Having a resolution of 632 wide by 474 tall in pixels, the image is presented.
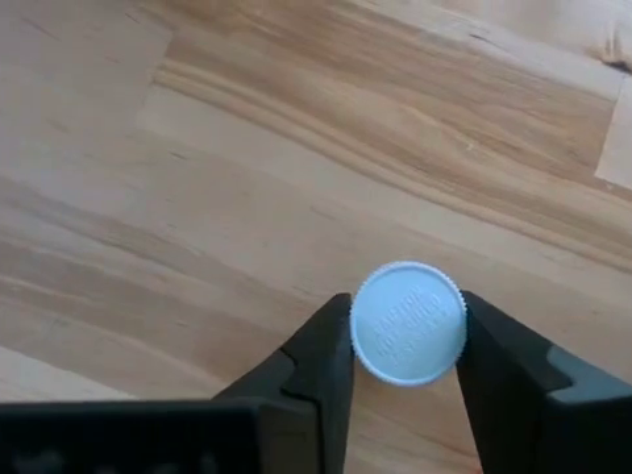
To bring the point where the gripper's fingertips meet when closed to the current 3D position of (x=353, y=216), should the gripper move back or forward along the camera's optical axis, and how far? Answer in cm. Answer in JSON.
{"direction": "forward", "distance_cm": 5.3}

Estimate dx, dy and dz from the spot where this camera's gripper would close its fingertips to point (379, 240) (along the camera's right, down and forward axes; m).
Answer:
(0.001, -0.017, 0.051)

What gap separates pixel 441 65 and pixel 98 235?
14.5 centimetres

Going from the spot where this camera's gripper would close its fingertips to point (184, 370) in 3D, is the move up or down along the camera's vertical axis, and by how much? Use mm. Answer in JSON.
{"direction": "down", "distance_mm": 29}

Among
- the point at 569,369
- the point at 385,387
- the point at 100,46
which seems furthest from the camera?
the point at 100,46

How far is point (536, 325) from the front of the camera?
151 mm

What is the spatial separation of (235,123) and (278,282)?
6.3 centimetres

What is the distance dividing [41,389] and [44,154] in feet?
0.275

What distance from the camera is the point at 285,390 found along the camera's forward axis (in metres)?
0.061

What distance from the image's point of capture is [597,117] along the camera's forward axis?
159mm

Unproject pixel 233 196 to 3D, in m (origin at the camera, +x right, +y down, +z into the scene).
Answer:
(-0.030, -0.015, 0.163)

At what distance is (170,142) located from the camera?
0.167 meters

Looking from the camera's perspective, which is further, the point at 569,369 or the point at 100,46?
the point at 100,46

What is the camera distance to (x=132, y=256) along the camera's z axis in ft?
0.532

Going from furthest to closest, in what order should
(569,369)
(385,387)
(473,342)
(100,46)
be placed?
(100,46), (385,387), (473,342), (569,369)

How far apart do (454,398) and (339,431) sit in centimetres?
8.7

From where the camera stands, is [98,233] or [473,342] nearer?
[473,342]

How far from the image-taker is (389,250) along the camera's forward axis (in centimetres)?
15.7

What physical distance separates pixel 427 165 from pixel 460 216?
23mm

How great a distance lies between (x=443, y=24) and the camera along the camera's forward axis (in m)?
0.167

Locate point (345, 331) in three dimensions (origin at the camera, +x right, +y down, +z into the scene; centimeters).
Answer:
(0.6, 1.9, 8.5)

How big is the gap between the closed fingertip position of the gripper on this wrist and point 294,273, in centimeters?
6.0

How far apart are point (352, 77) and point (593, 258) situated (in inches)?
4.60

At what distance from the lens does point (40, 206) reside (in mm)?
166

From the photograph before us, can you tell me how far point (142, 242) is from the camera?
0.533ft

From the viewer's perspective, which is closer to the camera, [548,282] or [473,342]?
[473,342]

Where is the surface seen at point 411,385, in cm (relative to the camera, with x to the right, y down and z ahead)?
(2.0, 3.1, 8.7)
